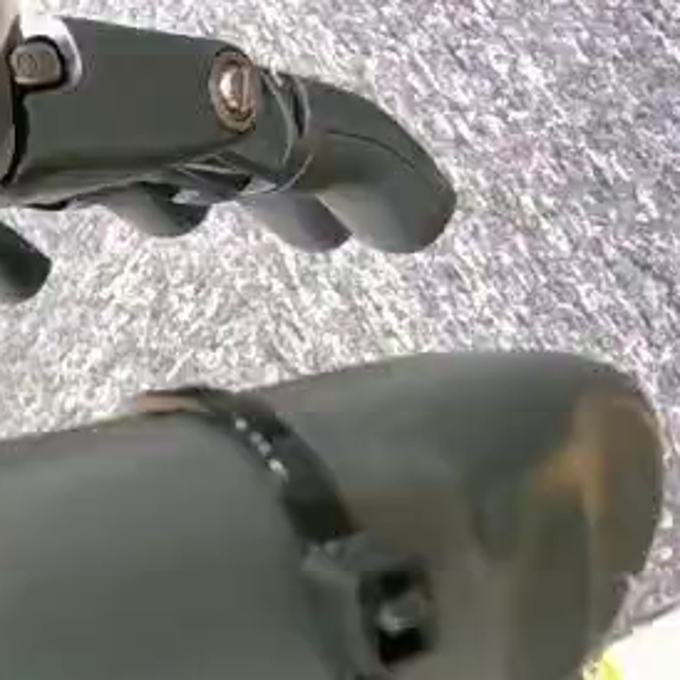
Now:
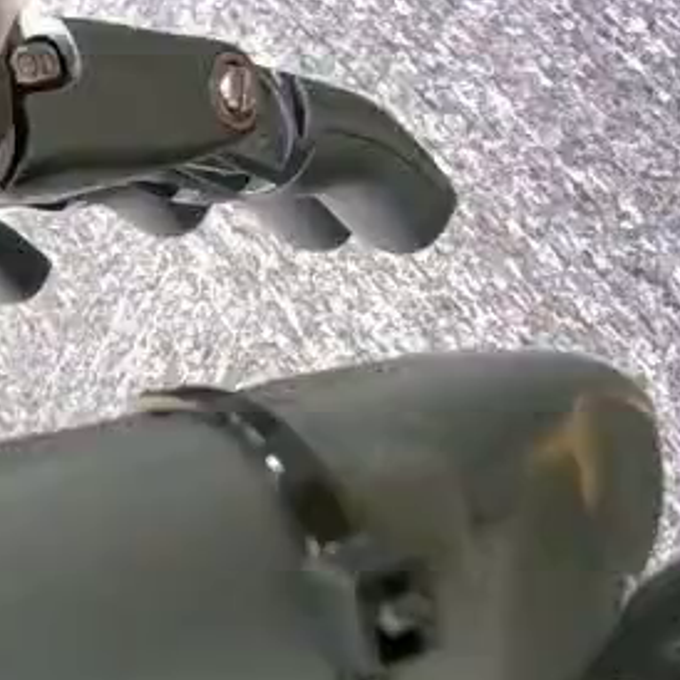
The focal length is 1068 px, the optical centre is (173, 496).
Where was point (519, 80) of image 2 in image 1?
[555, 51]
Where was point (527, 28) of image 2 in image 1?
out of view
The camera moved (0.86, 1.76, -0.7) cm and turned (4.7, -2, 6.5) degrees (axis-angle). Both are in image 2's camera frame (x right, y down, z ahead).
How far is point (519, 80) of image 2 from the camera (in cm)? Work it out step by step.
In image 1: (555, 51)
Lens distortion: small
Without the rotation = (555, 51) rotated by (-4.7, 2, -6.5) degrees = (537, 105)
Shift in y = 105 - 80 = 25 px
Pixels from centre = 105 - 496 = -391 px
Depth = (focal length * move down - pixels from centre * move ahead) / shift = (1068 * 1.76 - (-391) * (-0.7)) / 25 = (1879.68 - 273.7) / 25 = 1605.98 / 25 = 64.2 cm
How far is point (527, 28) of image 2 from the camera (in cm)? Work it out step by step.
In image 1: out of view, so can't triangulate
Depth ~ 63.7 cm
